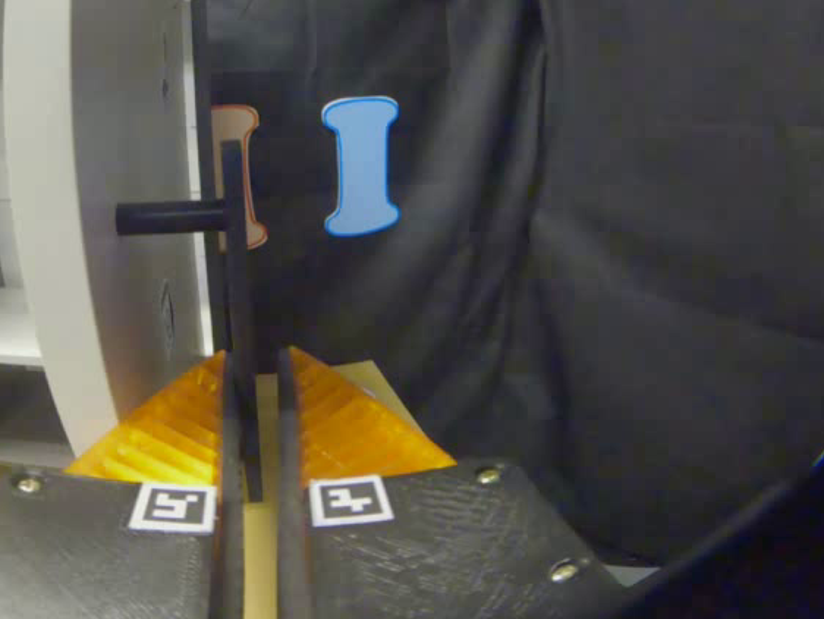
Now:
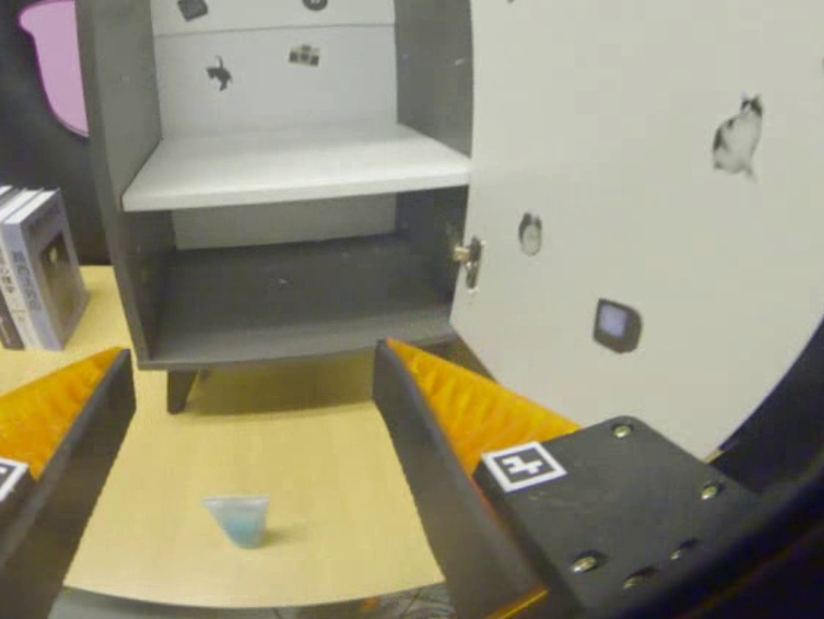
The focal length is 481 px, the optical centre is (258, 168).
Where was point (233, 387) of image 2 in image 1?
hidden
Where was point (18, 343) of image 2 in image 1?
out of view
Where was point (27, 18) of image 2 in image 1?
out of view
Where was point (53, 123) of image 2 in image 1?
out of view
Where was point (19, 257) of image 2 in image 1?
out of view
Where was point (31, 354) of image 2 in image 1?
out of view
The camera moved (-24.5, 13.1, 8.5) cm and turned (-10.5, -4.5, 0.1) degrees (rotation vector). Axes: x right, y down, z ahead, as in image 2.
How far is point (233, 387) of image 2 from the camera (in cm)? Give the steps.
Same point in image 1: hidden, so can't triangulate
Depth by eye ≈ 57.8 cm
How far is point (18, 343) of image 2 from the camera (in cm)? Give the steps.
Same point in image 1: out of view, so can't triangulate
Depth by eye ≈ 66.4 cm
